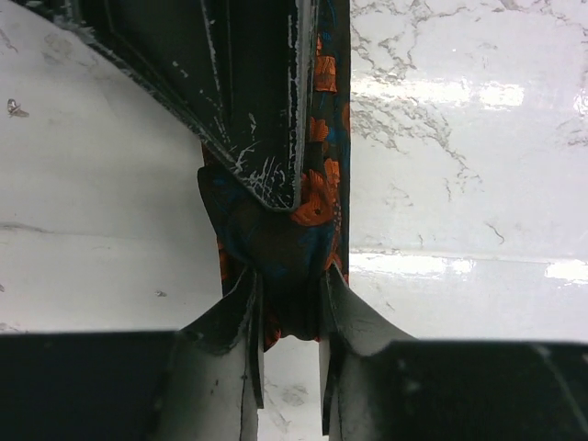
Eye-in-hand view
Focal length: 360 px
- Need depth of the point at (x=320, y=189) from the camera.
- 120 mm
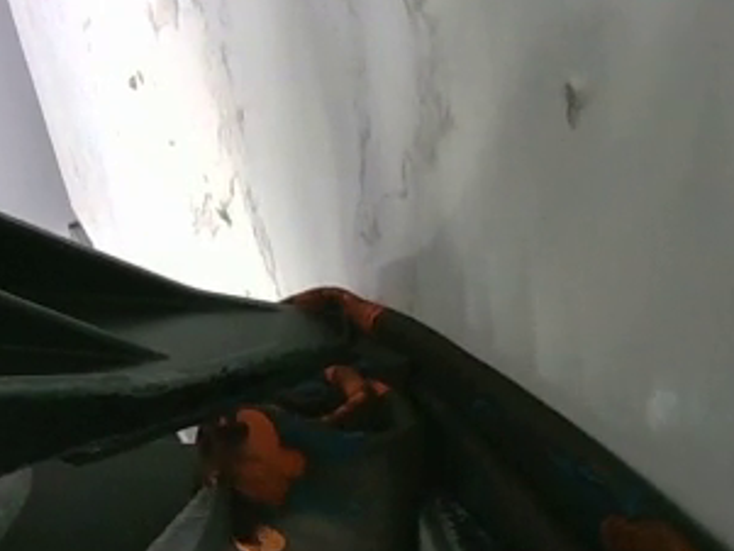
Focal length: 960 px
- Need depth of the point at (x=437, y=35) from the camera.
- 121 mm
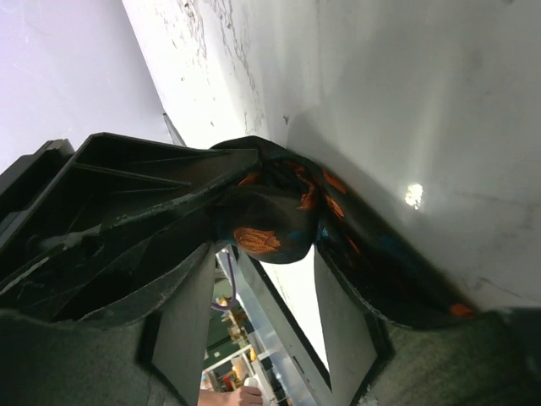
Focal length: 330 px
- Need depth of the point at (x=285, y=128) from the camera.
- 150 mm
